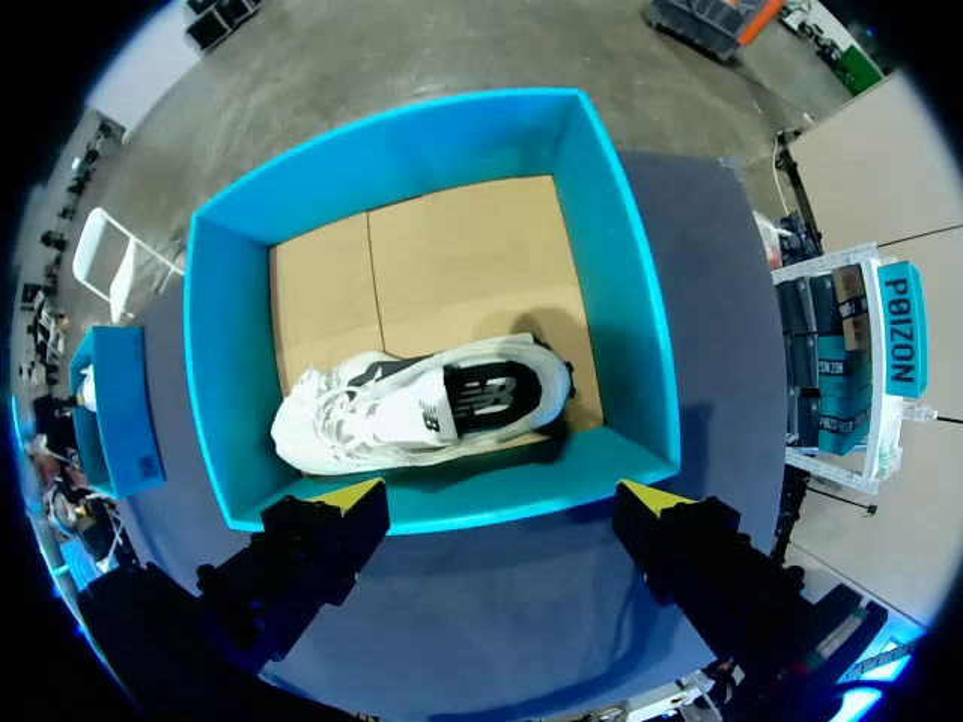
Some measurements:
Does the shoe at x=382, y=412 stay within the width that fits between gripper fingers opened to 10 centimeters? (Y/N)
Y
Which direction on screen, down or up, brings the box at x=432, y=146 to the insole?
down
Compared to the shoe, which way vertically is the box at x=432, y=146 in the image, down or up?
up
